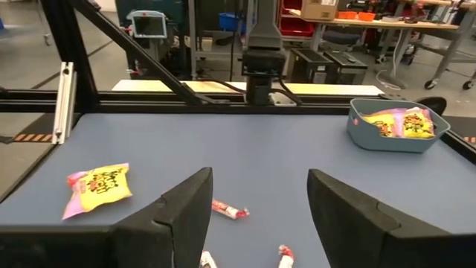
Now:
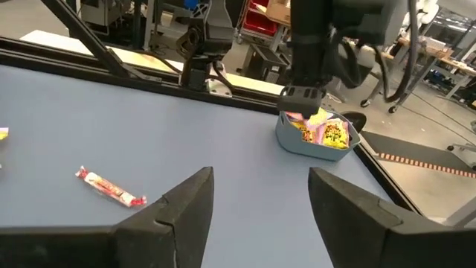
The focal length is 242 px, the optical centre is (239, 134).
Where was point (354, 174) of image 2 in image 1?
[448, 165]
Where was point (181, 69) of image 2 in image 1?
[243, 88]
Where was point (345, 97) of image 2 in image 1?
[404, 83]
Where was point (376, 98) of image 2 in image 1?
[443, 76]
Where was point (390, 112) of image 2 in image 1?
[465, 88]
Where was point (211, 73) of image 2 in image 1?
[273, 86]
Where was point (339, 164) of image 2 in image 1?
[426, 156]
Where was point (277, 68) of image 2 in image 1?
[323, 68]
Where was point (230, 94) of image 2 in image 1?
[294, 103]
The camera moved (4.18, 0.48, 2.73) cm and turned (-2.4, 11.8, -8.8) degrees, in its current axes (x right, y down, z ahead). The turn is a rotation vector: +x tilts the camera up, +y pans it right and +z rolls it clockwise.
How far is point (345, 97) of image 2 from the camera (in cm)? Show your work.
In image 1: (404, 83)
Lens distortion: small
Corrected for the turn = (404, 83) rotated by (2.4, -11.8, 8.8) degrees = (346, 98)
Disparity in x = 346 − 345 = 1 px, too small to triangulate
Estimated depth ≈ 352.4 cm
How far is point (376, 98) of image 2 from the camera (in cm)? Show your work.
In image 1: (443, 76)
Lens distortion: small
Corrected for the turn = (443, 76) rotated by (2.4, -11.8, 8.8) degrees = (377, 98)
Disparity in x = 377 − 376 = 1 px, too small to triangulate
Estimated depth ≈ 392.9 cm
